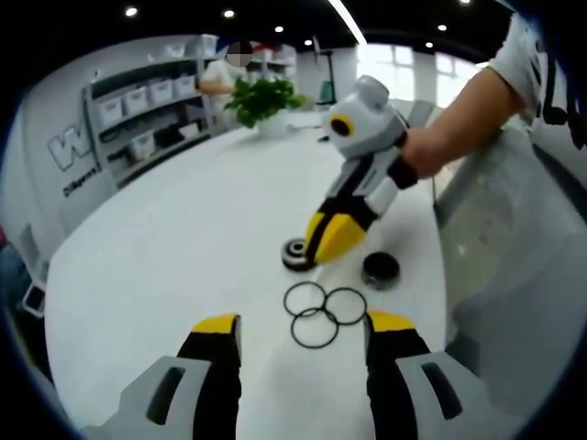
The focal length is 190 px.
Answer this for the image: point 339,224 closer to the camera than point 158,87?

yes

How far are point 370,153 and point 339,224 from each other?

9.0 centimetres

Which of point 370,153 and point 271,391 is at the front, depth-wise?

point 271,391

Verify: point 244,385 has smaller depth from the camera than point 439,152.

yes

